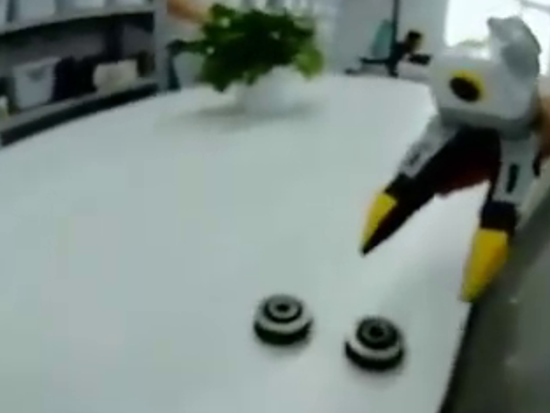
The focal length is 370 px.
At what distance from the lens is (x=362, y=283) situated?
1.064ft

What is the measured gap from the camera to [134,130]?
0.87 meters

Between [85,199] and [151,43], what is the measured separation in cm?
274.3

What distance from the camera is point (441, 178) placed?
27.4 cm

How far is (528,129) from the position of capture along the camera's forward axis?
21.9 cm

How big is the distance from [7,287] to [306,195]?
38.6cm

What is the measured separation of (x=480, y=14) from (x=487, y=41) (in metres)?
5.09

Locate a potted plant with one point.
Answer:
[257, 48]

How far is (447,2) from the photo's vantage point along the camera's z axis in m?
4.13

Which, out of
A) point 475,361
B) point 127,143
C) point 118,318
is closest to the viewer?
point 475,361

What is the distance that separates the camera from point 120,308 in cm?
30.0

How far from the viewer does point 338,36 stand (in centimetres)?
487.8

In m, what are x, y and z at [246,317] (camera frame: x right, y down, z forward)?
(-0.023, 0.088, 0.290)

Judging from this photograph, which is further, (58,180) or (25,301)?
(58,180)

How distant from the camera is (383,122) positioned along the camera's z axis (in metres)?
0.90

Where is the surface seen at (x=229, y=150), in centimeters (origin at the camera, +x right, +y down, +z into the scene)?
(-8.4, -10.4, 68.0)

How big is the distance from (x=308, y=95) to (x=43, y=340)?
1.12 m

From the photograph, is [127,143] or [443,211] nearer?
[443,211]
